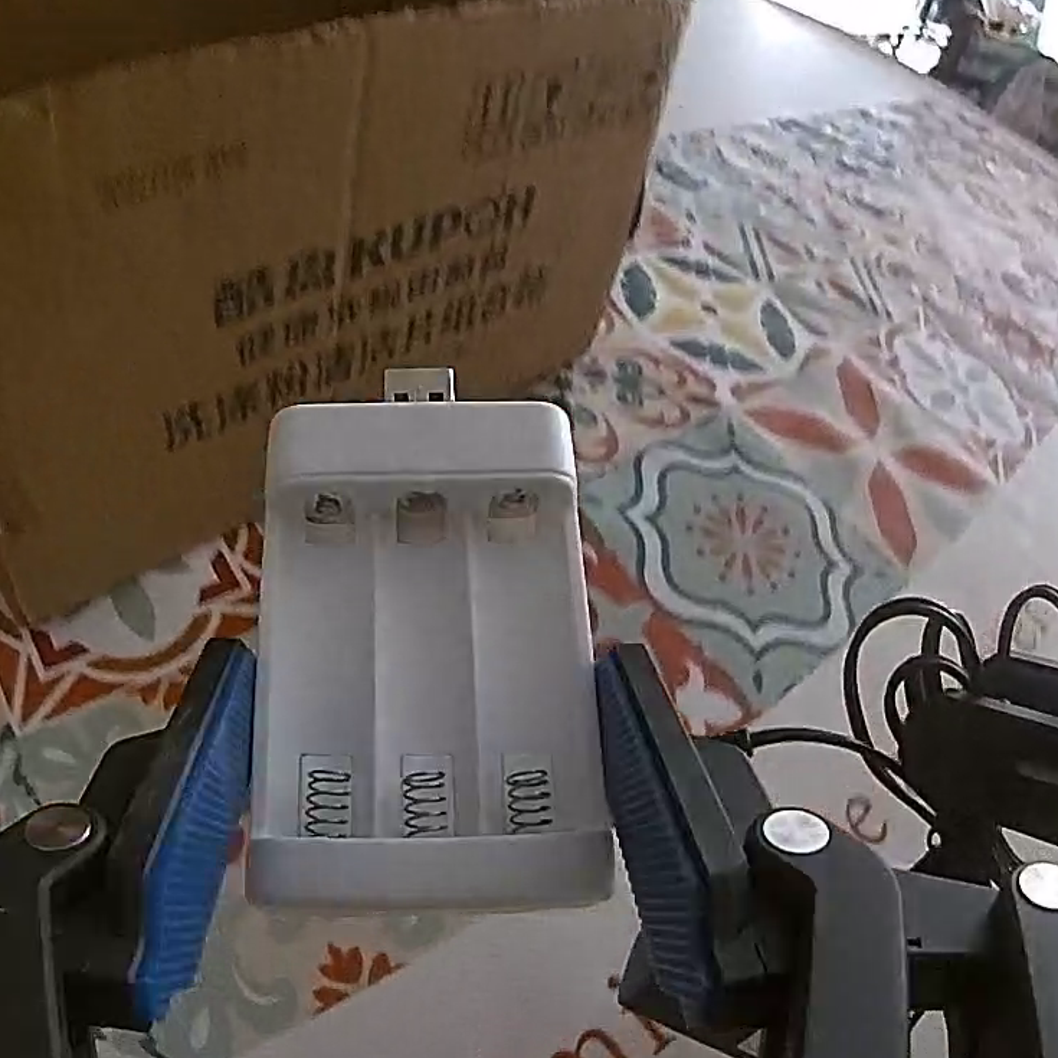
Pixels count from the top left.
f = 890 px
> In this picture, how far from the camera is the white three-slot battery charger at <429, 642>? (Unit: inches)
About 4.8 inches
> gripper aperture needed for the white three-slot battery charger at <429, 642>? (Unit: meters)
About 0.047 meters
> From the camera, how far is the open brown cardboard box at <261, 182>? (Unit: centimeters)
About 18.2 centimeters
